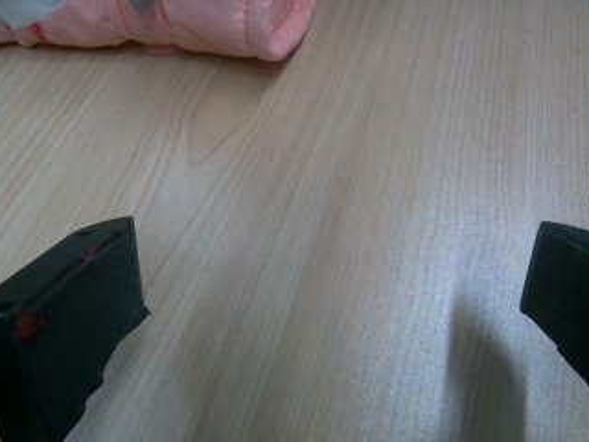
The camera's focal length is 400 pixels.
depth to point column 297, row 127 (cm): 14.3
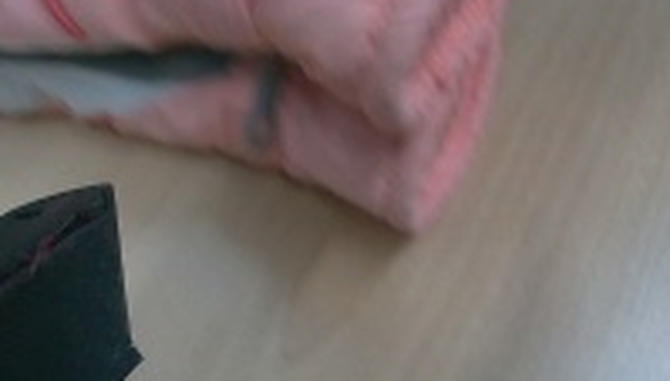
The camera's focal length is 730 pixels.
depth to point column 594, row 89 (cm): 23.4
